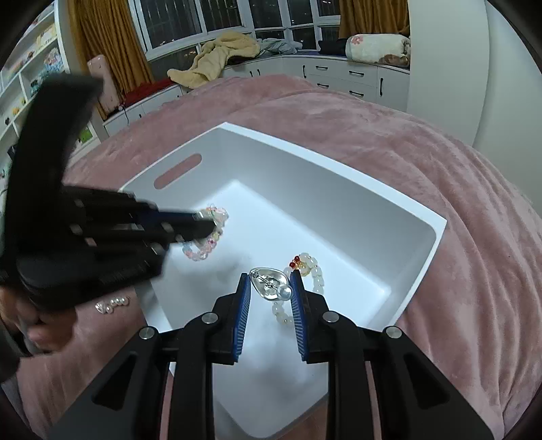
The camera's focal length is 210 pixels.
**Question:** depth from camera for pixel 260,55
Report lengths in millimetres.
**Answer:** Pixel 260,55 sits about 1518mm away.

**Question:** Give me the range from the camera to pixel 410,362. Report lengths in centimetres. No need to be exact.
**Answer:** That's 5cm.

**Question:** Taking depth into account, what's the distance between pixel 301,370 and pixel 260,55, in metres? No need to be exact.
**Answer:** I'd say 2.25m.

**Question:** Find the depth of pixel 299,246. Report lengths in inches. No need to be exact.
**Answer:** The camera is 9in from pixel 299,246.

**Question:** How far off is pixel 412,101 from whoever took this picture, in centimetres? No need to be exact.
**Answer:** It's about 69cm away.

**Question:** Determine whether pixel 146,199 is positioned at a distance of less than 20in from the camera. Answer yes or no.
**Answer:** yes

